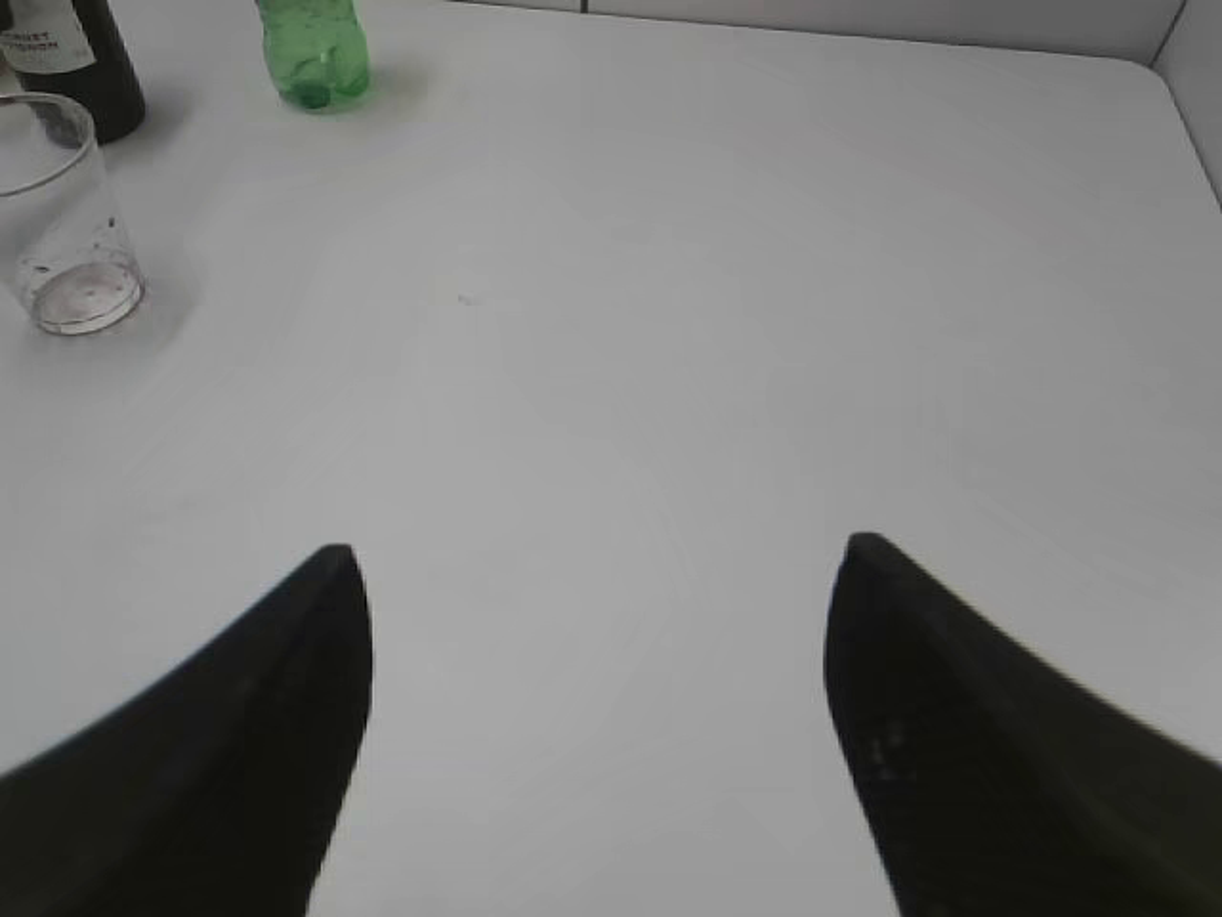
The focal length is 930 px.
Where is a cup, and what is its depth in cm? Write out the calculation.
Position in the image: (67, 220)
Edge pixels: (72, 100), (72, 335)
Span in the image = 335 - 100 = 235 px
True span ~ 10.4 cm
Distance from the camera = focal length * true span / span in the image = 930 * 10.4 / 235 = 41.2 cm
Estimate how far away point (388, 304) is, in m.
0.46
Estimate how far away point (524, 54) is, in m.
0.61
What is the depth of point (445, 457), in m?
0.40
